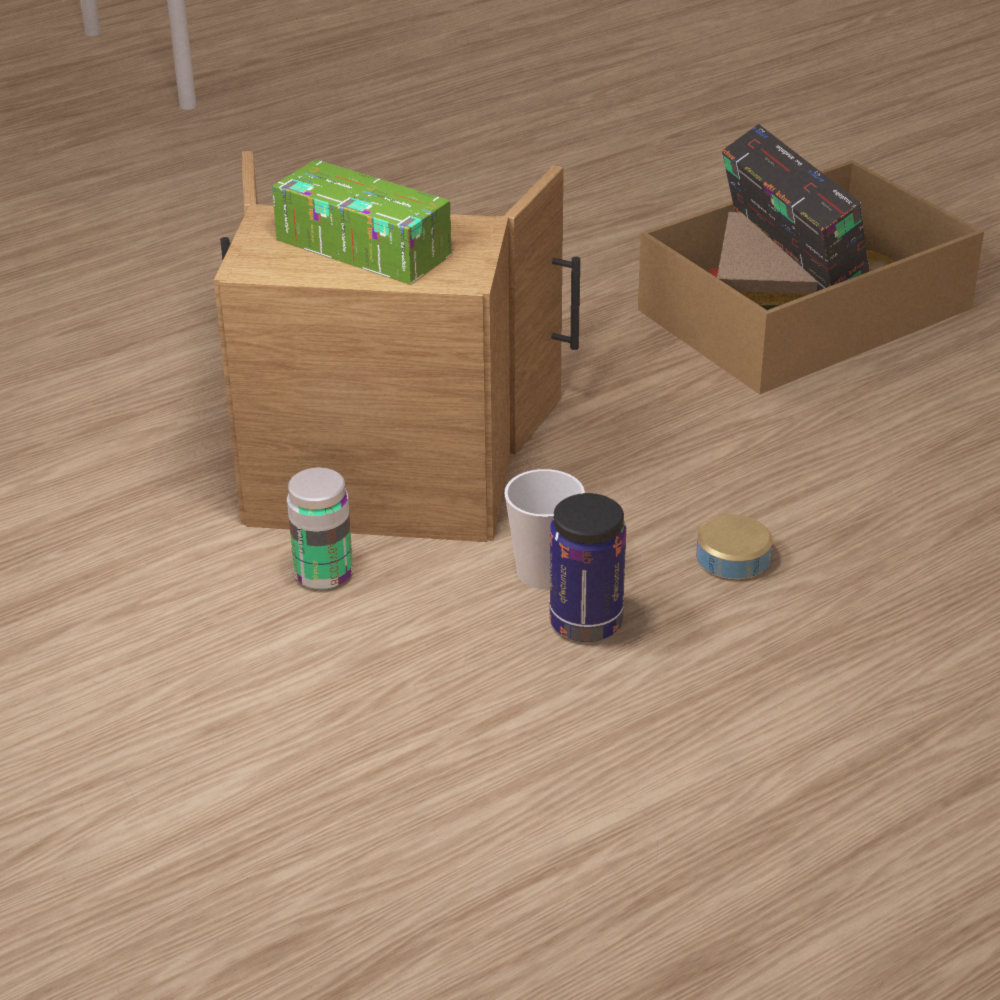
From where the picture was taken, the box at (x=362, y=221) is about 2.03 metres away.
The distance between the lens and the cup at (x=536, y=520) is 2.07 metres.
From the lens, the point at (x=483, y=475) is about 2.16 metres away.
